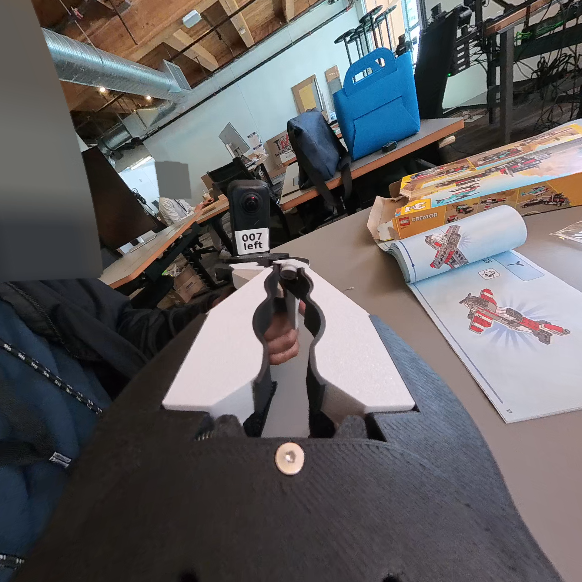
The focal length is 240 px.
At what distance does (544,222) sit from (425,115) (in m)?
1.18

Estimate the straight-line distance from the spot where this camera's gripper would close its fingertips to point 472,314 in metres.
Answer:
0.23

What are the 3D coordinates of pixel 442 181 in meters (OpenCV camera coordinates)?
(0.272, -0.198, 0.439)

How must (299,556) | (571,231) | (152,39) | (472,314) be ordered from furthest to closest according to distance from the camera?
(152,39) > (571,231) > (472,314) > (299,556)

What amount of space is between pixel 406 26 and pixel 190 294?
6436 millimetres

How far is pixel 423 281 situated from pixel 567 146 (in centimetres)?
29.8

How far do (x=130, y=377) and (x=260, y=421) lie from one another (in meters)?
0.18

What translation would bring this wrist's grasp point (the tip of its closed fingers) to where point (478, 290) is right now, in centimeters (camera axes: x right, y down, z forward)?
(21.8, 1.4, 13.0)

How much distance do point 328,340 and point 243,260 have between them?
7.16 inches

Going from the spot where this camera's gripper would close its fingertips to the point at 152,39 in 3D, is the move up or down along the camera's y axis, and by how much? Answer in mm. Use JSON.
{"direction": "up", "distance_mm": 3612}

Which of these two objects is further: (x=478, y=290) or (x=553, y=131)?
(x=553, y=131)

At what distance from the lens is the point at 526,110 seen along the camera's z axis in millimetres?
2549

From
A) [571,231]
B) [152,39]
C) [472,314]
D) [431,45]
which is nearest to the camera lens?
[472,314]

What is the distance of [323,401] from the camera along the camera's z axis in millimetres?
72

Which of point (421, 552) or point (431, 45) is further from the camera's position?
point (431, 45)

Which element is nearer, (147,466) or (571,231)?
(147,466)

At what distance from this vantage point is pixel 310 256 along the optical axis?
545 millimetres

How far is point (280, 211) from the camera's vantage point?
146.5 cm

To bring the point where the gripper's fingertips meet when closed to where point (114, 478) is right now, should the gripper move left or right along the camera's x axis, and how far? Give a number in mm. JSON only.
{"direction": "left", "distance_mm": 35}

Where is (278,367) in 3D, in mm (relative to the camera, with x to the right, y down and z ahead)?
(-17, 103, 329)

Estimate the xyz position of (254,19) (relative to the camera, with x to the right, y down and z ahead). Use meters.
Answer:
(-0.738, -5.529, 4.973)

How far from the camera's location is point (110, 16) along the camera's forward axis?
3320 mm

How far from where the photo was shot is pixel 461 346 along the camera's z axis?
243 millimetres

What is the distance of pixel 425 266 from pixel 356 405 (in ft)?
0.93

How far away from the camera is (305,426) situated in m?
0.25

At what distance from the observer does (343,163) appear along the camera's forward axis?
3.549 feet

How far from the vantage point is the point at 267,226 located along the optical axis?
0.29 metres
